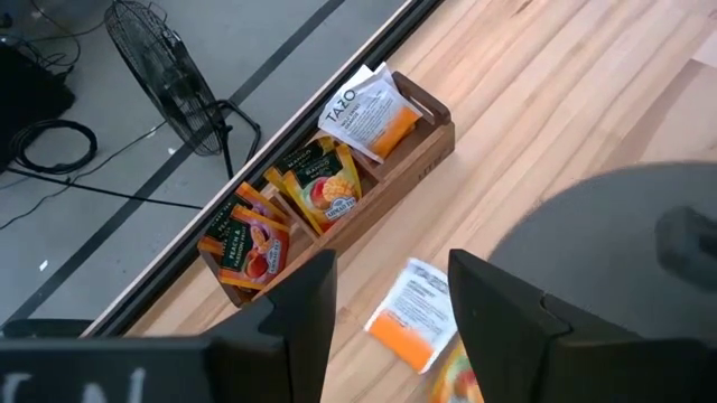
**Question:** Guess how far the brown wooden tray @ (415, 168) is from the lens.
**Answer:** 1.1 feet

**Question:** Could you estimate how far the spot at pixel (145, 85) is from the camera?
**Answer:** 4.2 feet

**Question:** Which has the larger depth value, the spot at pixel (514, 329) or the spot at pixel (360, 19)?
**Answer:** the spot at pixel (360, 19)

